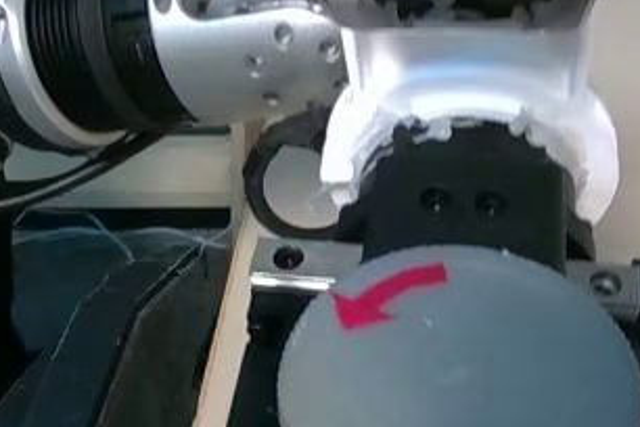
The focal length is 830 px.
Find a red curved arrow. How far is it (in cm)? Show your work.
Location: (362, 310)
Opposite edges: (336, 314), (446, 278)
Apparent size = sqrt((446 - 336)^2 + (314 - 278)^2) = 116 px
True size ≈ 1.7 cm
Distance = focal length * true size / apparent size = 830 * 1.7 / 116 = 12.2 cm
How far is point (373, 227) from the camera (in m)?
0.17
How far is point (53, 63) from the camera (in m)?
0.25
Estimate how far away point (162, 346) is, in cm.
10.3
